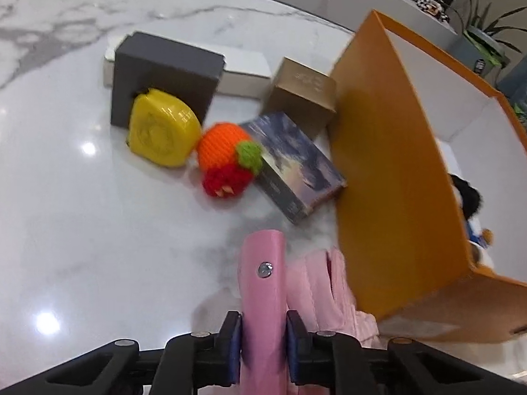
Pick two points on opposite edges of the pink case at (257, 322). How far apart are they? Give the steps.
Actual span ≈ 1.6 cm
Endpoints: (243, 322), (284, 323)
Apparent span = √((284 - 243)² + (323 - 322)²) = 41 px
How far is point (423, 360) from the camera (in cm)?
8.7
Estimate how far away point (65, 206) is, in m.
0.199
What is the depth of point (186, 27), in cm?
34.0
